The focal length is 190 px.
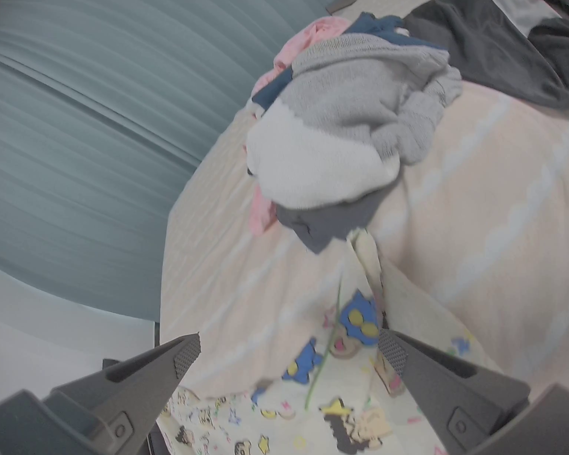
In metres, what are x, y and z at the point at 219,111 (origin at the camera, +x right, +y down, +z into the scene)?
(-0.370, -0.668, 0.982)

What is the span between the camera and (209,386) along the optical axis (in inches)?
8.50

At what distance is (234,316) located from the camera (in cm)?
24.0

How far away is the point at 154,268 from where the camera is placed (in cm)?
139.2

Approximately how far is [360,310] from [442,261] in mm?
71

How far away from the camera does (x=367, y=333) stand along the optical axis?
11.9cm

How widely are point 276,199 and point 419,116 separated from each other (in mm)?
164

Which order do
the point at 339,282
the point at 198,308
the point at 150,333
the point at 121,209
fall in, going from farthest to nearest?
the point at 150,333 → the point at 121,209 → the point at 198,308 → the point at 339,282

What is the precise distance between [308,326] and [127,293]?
1.94m

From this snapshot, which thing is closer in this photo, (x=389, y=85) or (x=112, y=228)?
(x=389, y=85)

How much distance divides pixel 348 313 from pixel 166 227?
56.80 inches

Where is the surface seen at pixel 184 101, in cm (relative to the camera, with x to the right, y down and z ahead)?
(-54.5, -69.7, 86.9)

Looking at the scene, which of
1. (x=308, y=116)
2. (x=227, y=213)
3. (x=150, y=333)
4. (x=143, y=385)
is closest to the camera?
(x=143, y=385)

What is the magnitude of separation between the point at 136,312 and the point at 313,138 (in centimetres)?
221.0

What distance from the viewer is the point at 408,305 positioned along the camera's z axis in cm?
10.9

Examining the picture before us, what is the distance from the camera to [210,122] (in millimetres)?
993

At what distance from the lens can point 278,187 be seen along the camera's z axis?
16.4 cm

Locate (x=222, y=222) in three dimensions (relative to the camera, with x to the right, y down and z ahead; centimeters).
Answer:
(-12.7, -1.1, 38.2)

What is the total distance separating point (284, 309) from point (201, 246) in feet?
0.98

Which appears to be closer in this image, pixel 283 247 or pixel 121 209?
pixel 283 247

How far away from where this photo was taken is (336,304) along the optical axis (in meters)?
0.15

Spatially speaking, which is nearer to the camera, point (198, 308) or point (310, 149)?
point (310, 149)

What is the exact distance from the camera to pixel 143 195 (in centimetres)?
106.1
